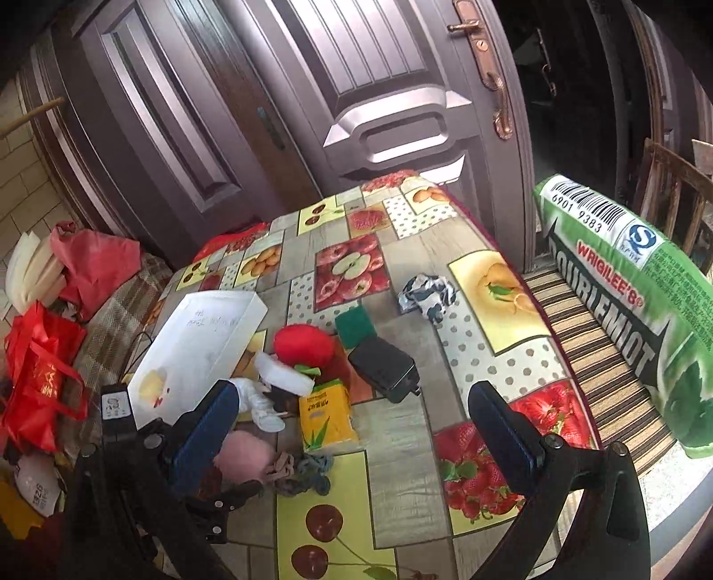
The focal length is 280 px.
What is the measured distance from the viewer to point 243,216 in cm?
96.1

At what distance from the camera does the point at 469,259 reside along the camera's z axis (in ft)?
1.17

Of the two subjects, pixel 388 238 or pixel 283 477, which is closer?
pixel 283 477

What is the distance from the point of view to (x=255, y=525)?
0.21m

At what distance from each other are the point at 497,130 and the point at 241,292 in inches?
36.74

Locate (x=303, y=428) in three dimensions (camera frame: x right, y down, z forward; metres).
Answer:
(-0.051, 0.128, 0.254)

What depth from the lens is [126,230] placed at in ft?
2.46

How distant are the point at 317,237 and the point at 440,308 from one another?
0.35 m

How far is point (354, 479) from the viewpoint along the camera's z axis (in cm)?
22.8

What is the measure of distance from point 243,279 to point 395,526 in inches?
21.44

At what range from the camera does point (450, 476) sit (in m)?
0.20

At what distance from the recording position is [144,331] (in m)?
0.61

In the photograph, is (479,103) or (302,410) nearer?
(302,410)

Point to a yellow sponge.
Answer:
(327, 418)

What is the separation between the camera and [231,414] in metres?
0.10

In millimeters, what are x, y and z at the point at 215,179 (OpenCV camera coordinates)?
(-504, -451, 844)

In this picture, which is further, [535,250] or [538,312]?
[535,250]

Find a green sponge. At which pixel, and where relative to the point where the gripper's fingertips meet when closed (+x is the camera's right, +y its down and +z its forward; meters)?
[354, 328], offset (0.001, -0.005, 0.197)

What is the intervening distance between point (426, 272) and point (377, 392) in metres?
0.19
